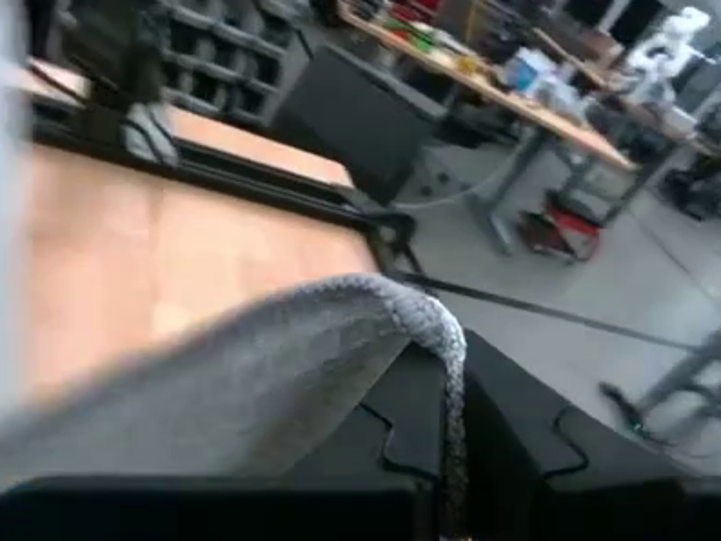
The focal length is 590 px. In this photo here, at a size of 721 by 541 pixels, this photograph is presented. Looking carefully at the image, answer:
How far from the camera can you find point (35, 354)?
45.6 centimetres

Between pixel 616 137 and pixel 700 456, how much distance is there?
1.915 meters

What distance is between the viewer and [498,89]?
2.672 metres

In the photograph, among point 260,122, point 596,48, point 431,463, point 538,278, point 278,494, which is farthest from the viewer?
point 596,48

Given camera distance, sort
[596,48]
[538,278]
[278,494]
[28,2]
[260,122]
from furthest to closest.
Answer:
[596,48] > [538,278] > [260,122] > [28,2] > [278,494]

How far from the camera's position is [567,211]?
358.7 centimetres

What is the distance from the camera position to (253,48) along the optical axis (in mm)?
2298

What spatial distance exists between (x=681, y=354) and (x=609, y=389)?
1144mm

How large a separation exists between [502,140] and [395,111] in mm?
1664

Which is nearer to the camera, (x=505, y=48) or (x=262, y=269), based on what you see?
(x=262, y=269)

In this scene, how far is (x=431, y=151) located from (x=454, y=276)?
1135mm

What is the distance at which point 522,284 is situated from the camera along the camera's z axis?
313.1cm

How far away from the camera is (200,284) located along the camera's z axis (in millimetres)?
607

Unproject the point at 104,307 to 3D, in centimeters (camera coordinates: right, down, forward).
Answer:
(-22.4, 3.2, 52.3)

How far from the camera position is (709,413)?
108.85 inches

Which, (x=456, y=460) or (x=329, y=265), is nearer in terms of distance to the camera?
(x=456, y=460)

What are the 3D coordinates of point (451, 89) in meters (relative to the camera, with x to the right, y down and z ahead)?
(0.412, -0.816, 2.618)

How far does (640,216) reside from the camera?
523.1 cm

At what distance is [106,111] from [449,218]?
2756 millimetres

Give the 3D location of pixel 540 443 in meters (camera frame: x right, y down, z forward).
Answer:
(0.020, 0.019, 0.064)

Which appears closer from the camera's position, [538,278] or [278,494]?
[278,494]

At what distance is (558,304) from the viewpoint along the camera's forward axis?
3172 millimetres

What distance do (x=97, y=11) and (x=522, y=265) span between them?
9.779ft
